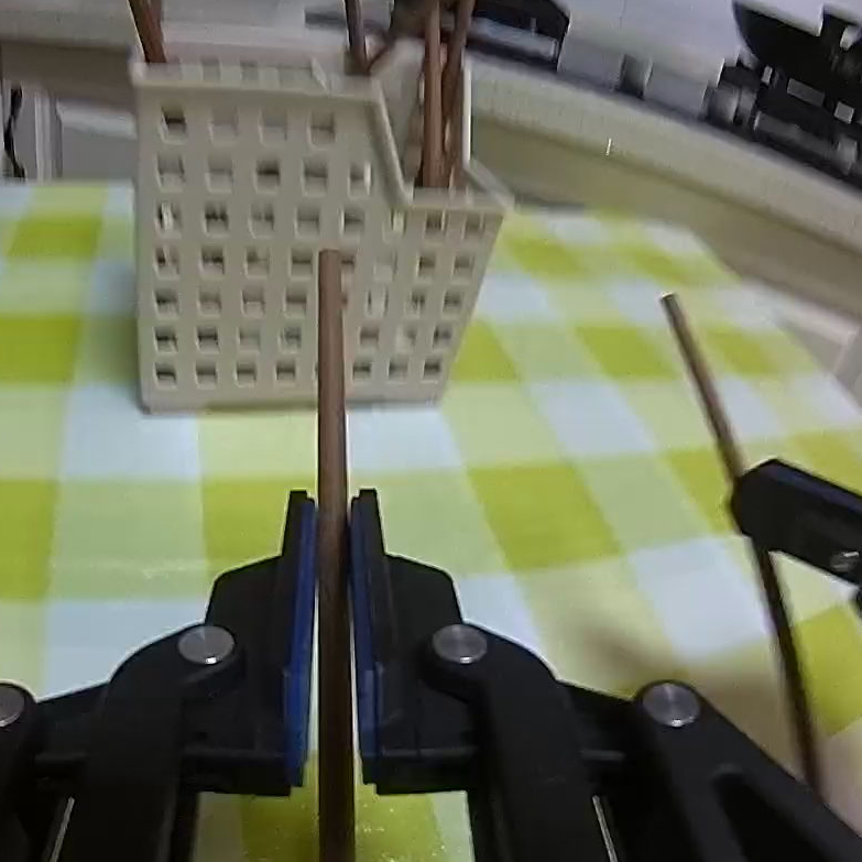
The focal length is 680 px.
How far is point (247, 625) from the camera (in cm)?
8.7
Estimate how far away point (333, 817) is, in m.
0.093
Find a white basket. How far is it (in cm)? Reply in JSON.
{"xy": [266, 161], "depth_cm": 22.7}
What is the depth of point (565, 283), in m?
0.454
